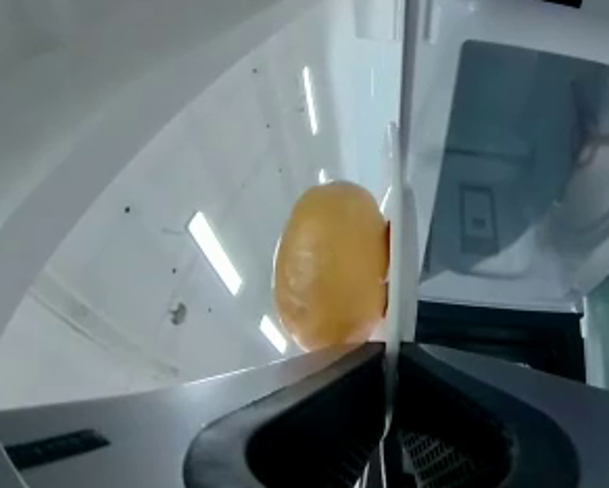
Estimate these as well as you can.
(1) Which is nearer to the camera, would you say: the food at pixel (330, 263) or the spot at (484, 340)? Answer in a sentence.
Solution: For the food at pixel (330, 263) versus the spot at (484, 340), closer to the camera is the food at pixel (330, 263).
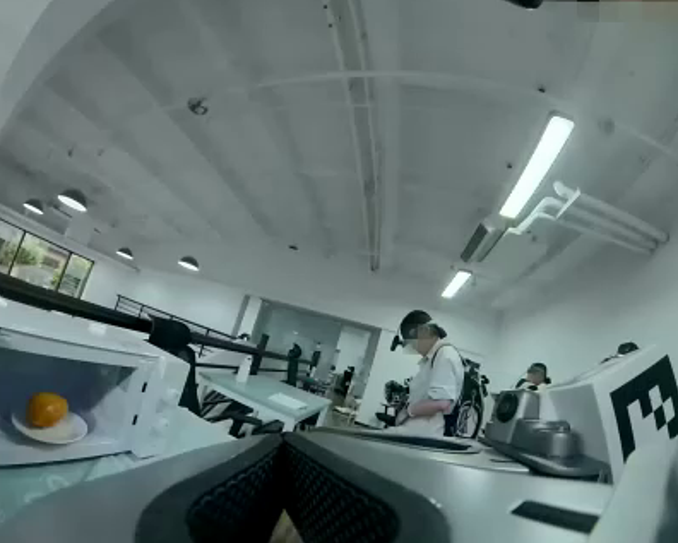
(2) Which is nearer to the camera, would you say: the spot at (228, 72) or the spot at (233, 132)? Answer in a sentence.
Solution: For the spot at (228, 72) versus the spot at (233, 132), closer to the camera is the spot at (228, 72).
